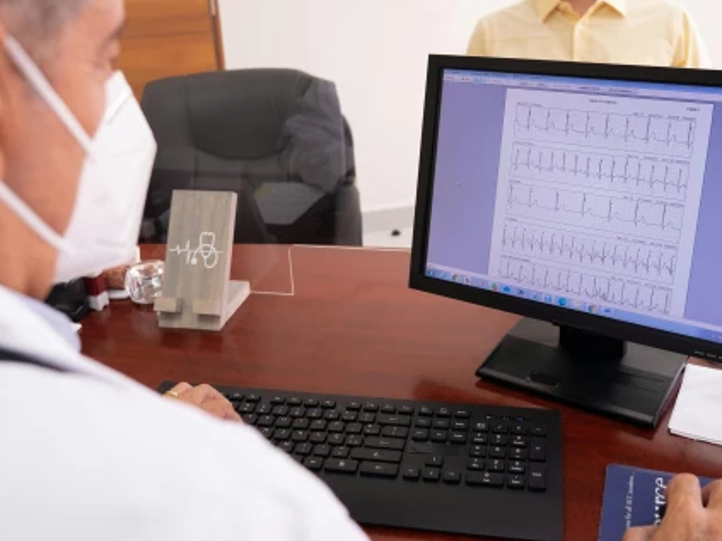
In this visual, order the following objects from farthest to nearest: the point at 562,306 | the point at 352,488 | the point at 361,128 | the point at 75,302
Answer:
the point at 361,128 → the point at 75,302 → the point at 562,306 → the point at 352,488

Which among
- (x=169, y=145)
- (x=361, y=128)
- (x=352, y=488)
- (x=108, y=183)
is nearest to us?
(x=108, y=183)

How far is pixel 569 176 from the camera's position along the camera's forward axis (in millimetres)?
963

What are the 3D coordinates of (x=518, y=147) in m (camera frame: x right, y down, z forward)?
(0.20, -0.16, 0.99)

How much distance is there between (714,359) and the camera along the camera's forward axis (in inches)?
36.1

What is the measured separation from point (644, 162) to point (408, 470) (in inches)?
17.3

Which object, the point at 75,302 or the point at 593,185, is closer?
the point at 593,185

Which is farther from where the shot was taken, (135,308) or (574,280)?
(135,308)

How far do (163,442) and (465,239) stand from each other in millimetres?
691

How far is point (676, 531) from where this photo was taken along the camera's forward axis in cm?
72

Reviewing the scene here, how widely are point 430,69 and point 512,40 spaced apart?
3.66ft

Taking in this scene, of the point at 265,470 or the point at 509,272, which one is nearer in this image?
the point at 265,470

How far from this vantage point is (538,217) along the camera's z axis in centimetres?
100

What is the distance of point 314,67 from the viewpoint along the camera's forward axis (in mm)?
2155

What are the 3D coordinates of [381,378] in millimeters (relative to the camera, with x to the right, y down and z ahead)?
(28, 139, 1062)

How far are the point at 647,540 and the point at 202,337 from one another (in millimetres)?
700

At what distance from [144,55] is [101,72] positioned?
1283 millimetres

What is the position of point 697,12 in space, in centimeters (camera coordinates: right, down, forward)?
(93, -72, 213)

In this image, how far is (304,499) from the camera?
0.45 metres

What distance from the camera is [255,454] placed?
1.51 ft

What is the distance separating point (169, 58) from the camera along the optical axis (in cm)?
202

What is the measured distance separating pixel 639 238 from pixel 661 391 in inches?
7.6

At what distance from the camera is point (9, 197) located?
552 mm
